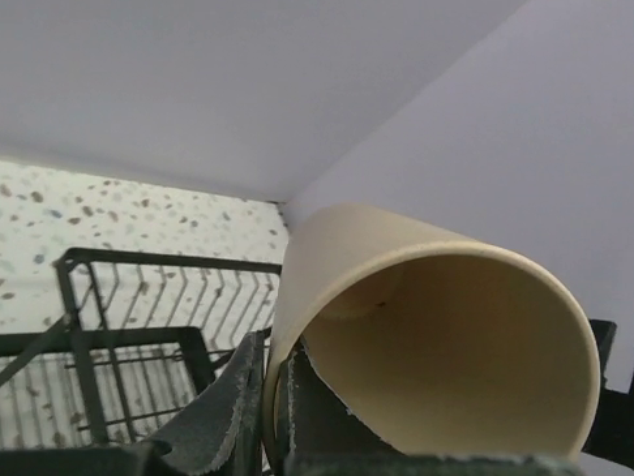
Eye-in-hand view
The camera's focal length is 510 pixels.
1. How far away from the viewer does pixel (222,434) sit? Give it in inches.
3.0 inches
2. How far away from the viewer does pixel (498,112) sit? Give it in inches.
35.0 inches
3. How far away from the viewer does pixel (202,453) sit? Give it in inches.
2.6 inches
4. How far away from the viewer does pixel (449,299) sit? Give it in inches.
7.7 inches
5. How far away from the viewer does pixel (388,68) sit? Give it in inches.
35.0 inches
